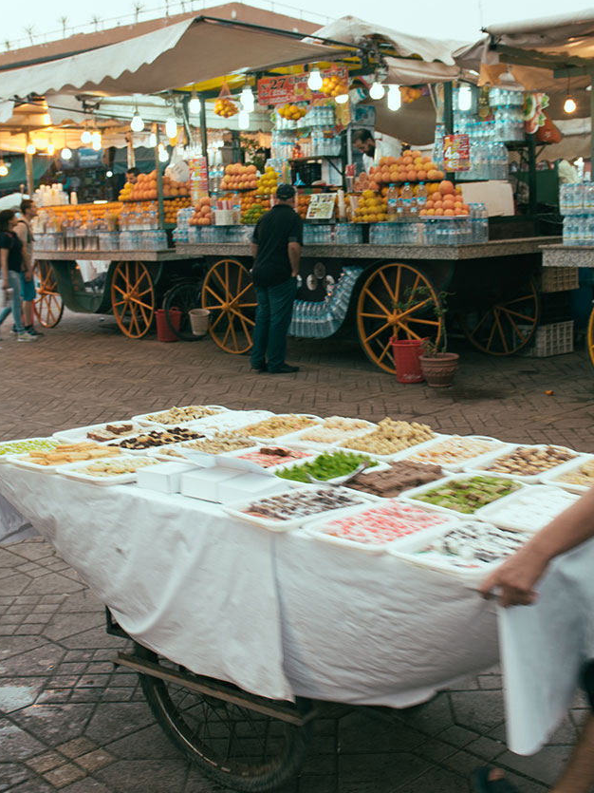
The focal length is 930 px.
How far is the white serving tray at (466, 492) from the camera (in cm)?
290.0
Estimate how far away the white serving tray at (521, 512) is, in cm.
265.6
